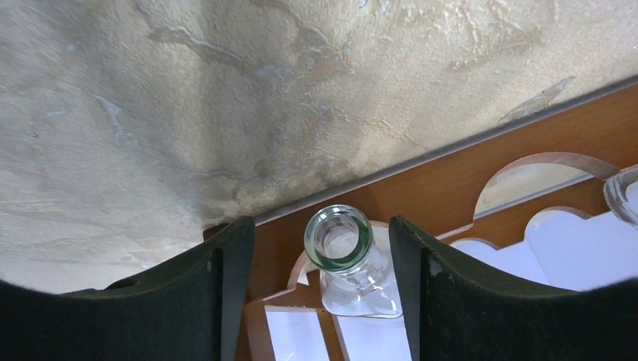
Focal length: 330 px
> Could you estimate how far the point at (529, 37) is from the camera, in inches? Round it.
approximately 4 in
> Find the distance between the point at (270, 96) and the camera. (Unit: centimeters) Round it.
approximately 10 cm
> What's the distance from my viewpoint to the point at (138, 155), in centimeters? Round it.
approximately 11 cm
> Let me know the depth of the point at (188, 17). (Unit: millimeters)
approximately 71 mm
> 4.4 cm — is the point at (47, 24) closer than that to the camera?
no
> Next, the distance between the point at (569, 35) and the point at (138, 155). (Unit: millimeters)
approximately 156 mm
